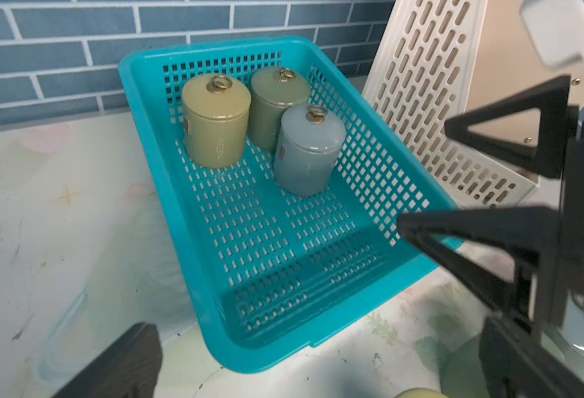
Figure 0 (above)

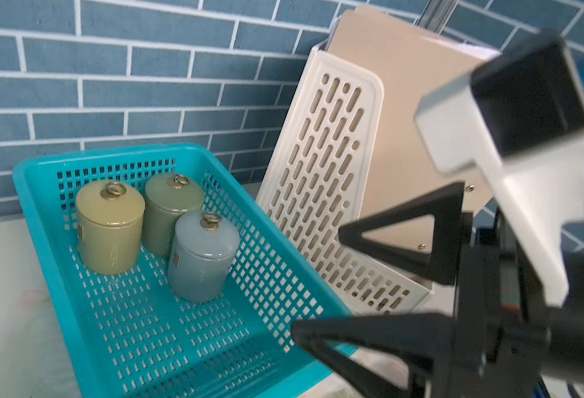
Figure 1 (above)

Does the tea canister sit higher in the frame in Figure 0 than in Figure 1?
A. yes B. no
A. yes
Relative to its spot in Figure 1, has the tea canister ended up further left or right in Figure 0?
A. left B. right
B. right
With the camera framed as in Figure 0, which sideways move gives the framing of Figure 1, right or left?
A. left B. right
B. right
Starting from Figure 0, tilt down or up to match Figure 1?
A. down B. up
B. up
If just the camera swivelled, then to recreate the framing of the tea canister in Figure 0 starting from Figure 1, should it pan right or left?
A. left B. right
A. left
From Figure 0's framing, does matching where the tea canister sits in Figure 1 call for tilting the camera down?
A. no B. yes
A. no
